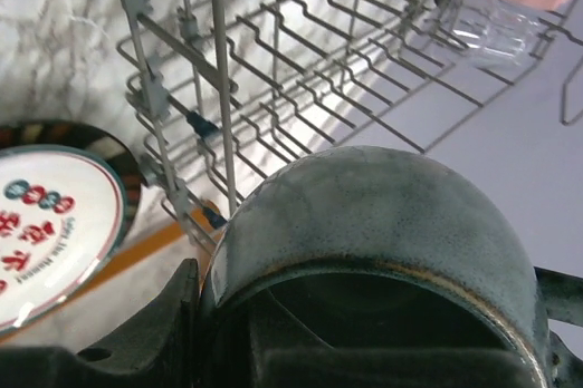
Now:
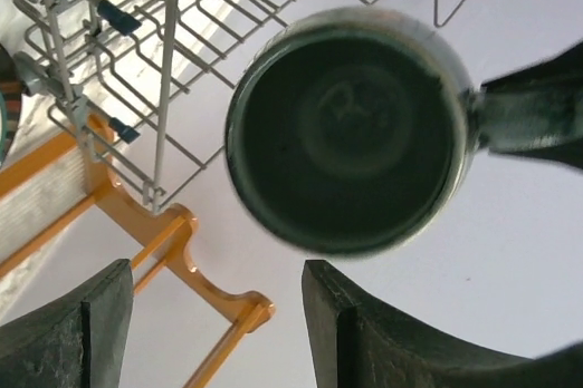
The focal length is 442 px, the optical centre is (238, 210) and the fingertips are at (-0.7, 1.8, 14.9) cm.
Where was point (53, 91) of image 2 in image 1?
[162, 184]
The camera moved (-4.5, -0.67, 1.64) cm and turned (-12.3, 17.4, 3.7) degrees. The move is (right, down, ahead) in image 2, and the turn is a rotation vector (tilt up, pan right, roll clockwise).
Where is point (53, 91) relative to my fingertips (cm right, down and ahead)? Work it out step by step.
Same point in image 1: (162, 184)
Lens distortion: small
Without the rotation = (162, 184) rotated by (12.3, -17.4, -3.7) degrees = (-1, 87)
Disparity in x = -1 - 53 = -54 px
Pixels from centre = -1 - 238 = -239 px
Depth = (focal length * move right - pixels from centre * move ahead) / disparity = (442 * (-4.5) - (-239) * 1.64) / (-54) = (-1989 - (-391.96)) / (-54) = -1597.04 / (-54) = 29.6 cm
Right of the camera: about -12.6 cm
Down from the camera: about -8.0 cm
Offset = (right, down, depth) - fingertips = (-12.6, -8.0, 29.6) - (-0.7, 1.8, 14.9) = (-11.9, -9.8, 14.7) cm
Between the fingers? no
